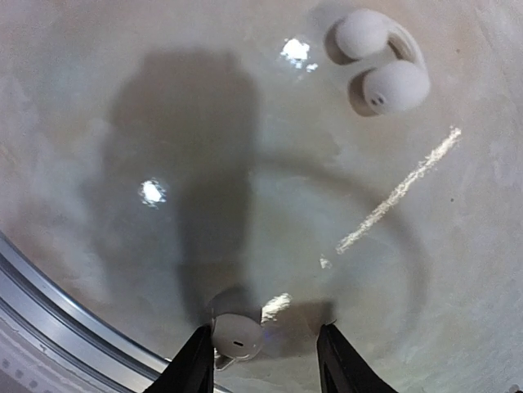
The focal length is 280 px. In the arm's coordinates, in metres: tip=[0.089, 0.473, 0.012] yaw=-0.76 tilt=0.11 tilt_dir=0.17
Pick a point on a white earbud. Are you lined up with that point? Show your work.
White earbud: at (398, 86)
Going straight down, the gripper lands at: (266, 339)
Error right in the image ~ 0.030 m
Error up in the image ~ 0.086 m
Image right, in the arm's axes = (cos(yaw), sin(yaw)) = (cos(-0.76), sin(-0.76)) = (0.725, -0.689)
Image up, in the arm's axes = (-sin(yaw), cos(yaw)) = (0.689, 0.725)
Move = error right * image right + error up * image up = 0.030 * (0.725, -0.689) + 0.086 * (0.689, 0.725) = (0.081, 0.042) m
New position = tip + move = (0.089, 0.473) + (0.081, 0.042) = (0.170, 0.515) m
Distance to move = sqrt(0.081**2 + 0.042**2) = 0.091 m
Lined up (within 0.02 m)? 0.091 >= 0.02, so no
